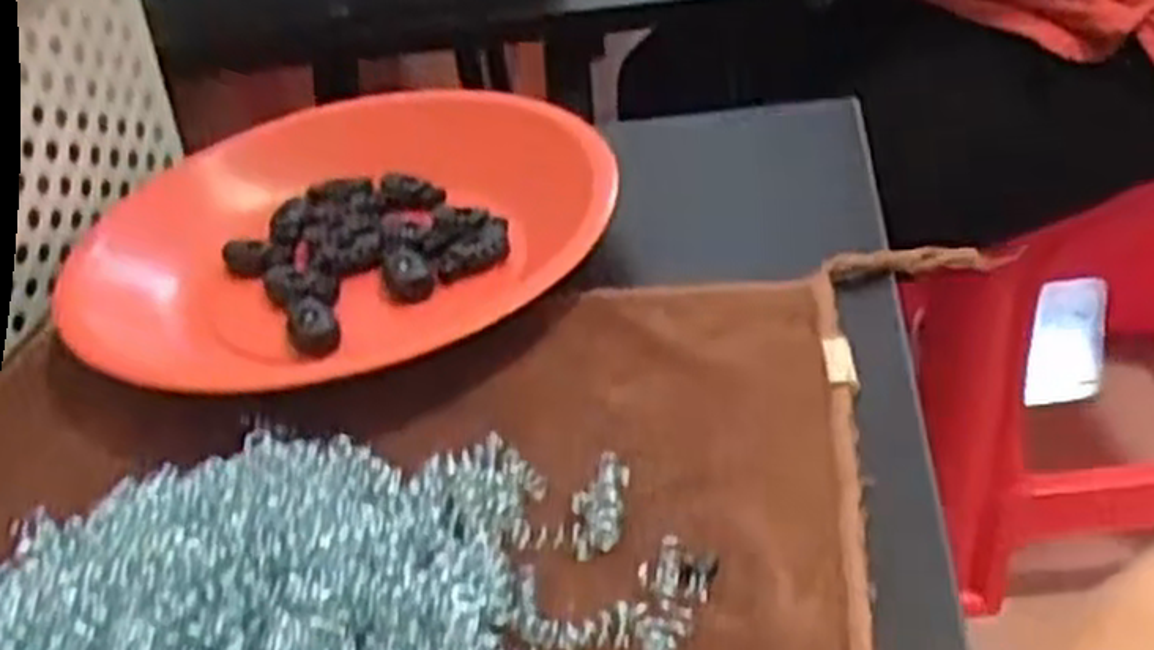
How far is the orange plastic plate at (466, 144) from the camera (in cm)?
44.8
